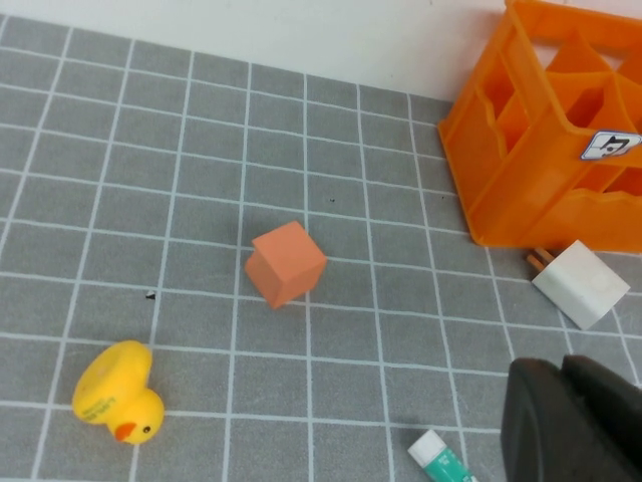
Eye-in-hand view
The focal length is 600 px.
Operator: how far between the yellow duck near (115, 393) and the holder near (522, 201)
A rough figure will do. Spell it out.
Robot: thirty centimetres
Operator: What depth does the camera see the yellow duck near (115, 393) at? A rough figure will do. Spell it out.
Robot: thirty-one centimetres
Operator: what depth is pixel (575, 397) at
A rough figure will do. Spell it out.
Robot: nine centimetres
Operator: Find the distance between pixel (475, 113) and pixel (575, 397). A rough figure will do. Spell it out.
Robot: forty-two centimetres
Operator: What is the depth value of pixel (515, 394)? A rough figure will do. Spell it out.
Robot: eleven centimetres
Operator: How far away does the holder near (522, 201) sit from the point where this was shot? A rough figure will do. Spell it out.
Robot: forty-three centimetres
